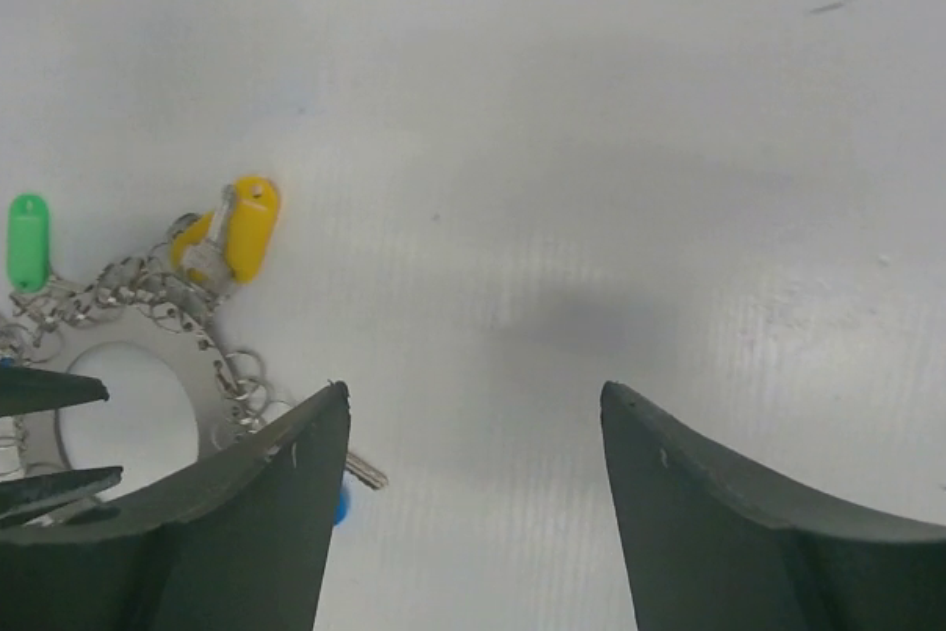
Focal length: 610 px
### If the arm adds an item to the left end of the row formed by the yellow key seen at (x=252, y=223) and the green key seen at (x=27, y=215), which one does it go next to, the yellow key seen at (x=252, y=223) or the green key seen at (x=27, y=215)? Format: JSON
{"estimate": "the green key"}

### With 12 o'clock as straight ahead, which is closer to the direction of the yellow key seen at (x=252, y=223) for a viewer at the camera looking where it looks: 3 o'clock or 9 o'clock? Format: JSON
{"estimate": "9 o'clock"}

